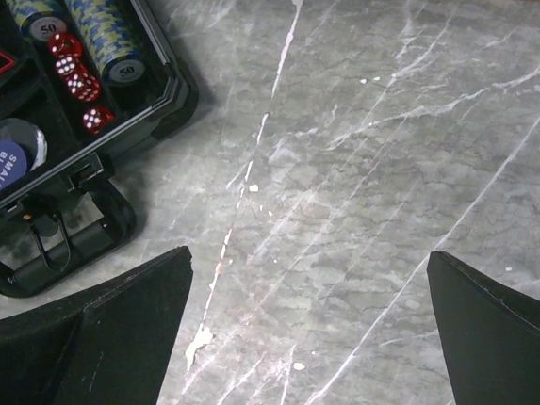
The z-distance from the camera to the surface at (287, 58) is 34 cm.
The surface at (79, 20) and the surface at (469, 216) differ in depth, and the closer of them is the surface at (469, 216).
Comparing the surface at (305, 213) and the surface at (54, 57), the smaller distance from the camera belongs to the surface at (305, 213).
The distance separating the surface at (305, 213) and the surface at (79, 20) is roughly 23 cm.
Looking through the camera, the surface at (71, 146) is about 35 cm away.
Looking through the camera, the surface at (230, 7) is about 36 cm away.
